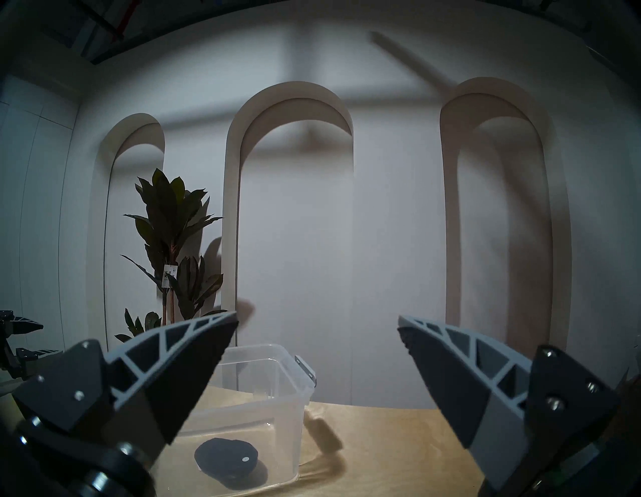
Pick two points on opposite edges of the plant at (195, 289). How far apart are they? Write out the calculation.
Physical size ≈ 22.3 cm
Edges: (177, 272), (206, 299)
Size in pixels = √((206 - 177)² + (299 - 272)²) = 40 px
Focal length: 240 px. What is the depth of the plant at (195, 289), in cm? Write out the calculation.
Distance = focal length × physical size / size in pixels = 240 × 22.3 / 40 = 133.8 cm
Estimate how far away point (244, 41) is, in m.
1.553
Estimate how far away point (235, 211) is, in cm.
163.4
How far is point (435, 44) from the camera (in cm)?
134.4
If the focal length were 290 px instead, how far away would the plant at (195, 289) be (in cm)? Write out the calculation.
Distance = focal length × physical size / size in pixels = 290 × 22.3 / 40 = 161.7 cm
